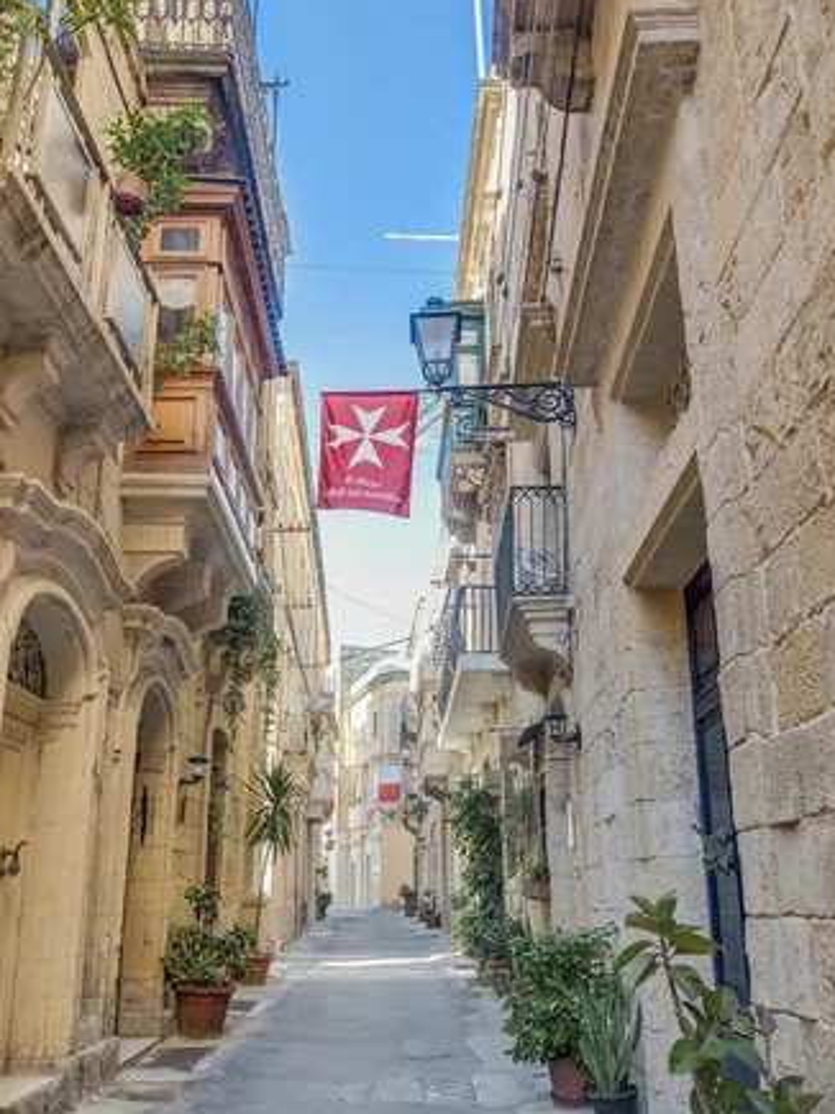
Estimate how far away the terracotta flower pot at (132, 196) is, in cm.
625.0
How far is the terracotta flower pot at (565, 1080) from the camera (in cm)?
555.9
